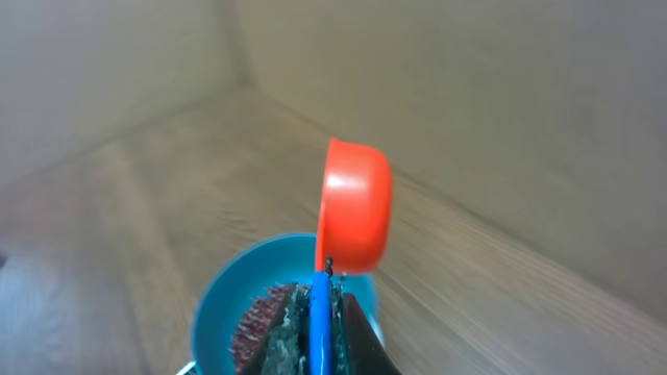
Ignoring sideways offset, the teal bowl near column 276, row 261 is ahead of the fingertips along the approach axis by 9.2 in.
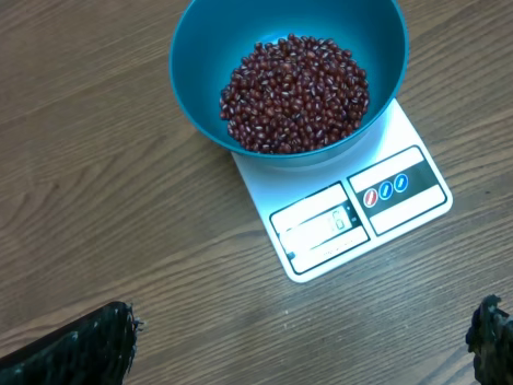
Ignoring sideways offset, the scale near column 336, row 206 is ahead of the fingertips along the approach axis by 7.6 in.
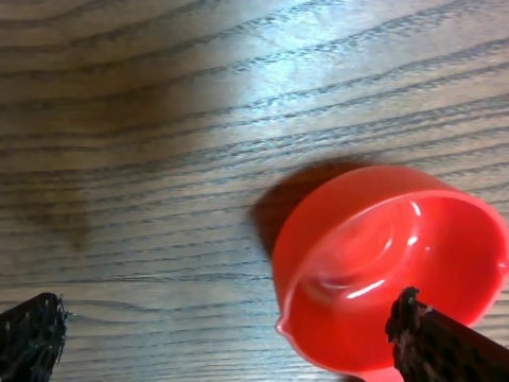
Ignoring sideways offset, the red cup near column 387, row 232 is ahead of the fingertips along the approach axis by 1.1 in.
